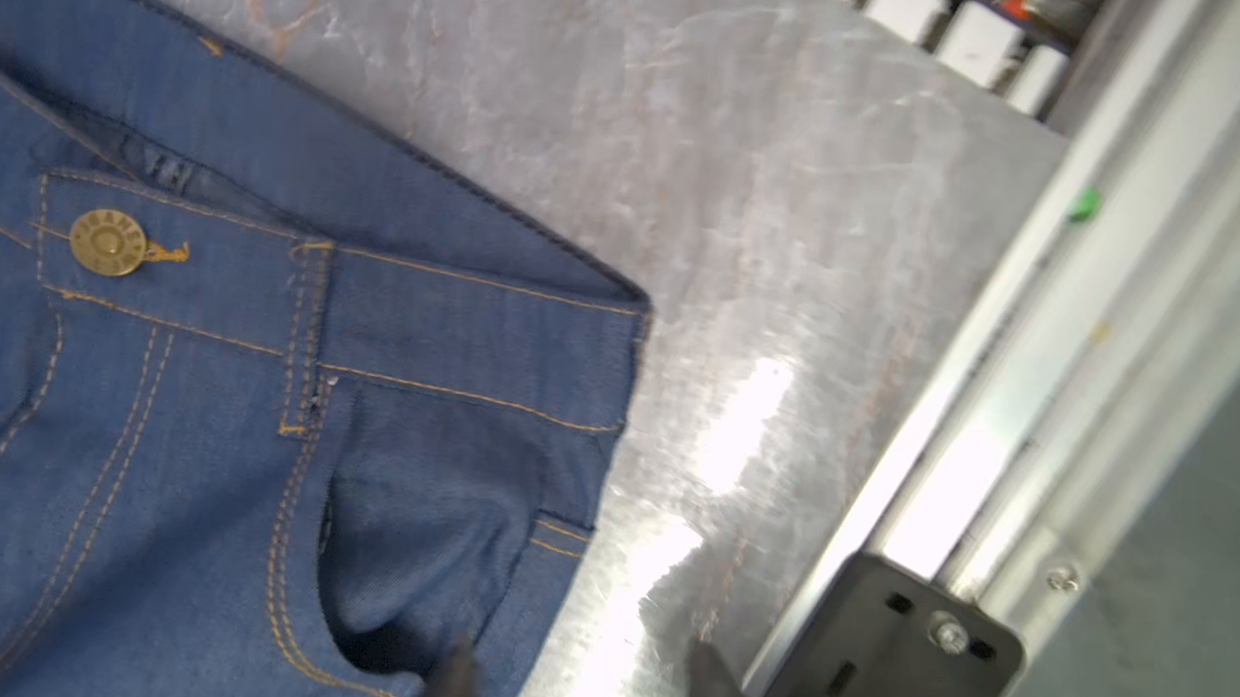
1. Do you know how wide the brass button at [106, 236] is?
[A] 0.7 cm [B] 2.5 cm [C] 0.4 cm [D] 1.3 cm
[B] 2.5 cm
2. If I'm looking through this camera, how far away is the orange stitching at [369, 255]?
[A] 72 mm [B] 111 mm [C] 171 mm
[C] 171 mm
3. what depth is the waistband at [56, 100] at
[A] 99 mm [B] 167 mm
[B] 167 mm
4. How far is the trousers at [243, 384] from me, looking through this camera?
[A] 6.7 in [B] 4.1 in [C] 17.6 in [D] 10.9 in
[A] 6.7 in
